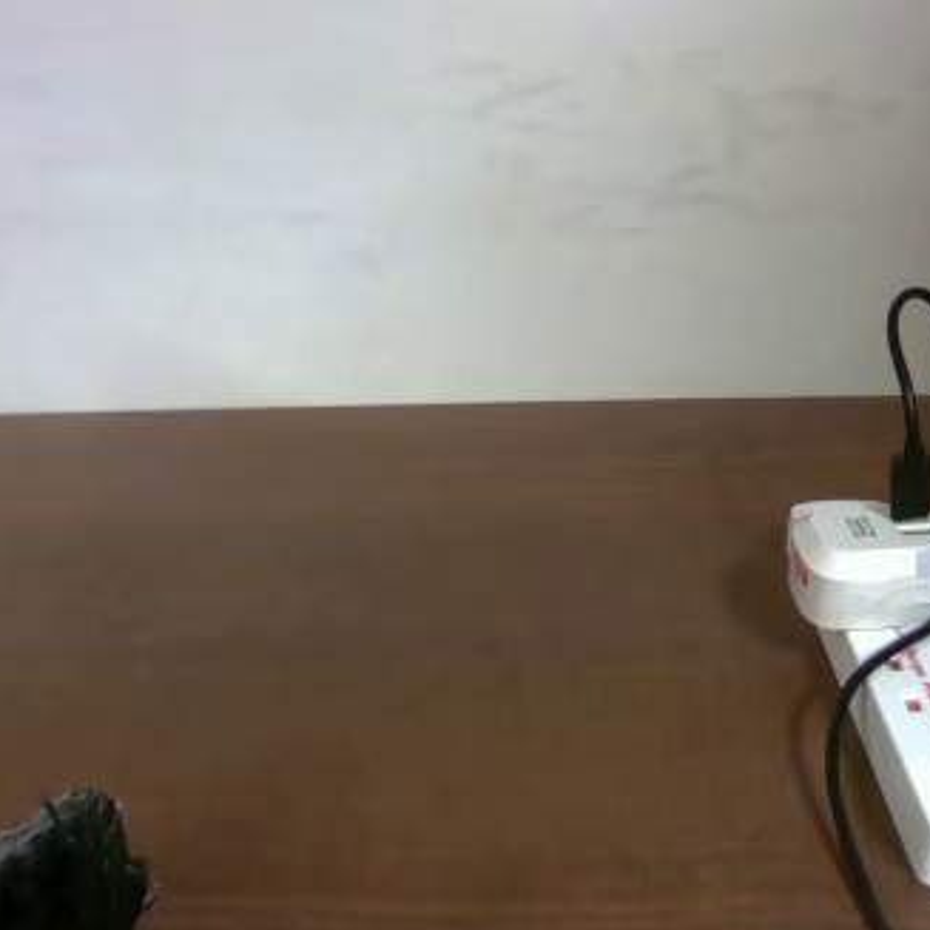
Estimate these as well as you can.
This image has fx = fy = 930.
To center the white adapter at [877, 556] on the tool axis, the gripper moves 11.3 cm right and 9.1 cm down.
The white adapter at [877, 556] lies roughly 28.2 cm from the fingertips.
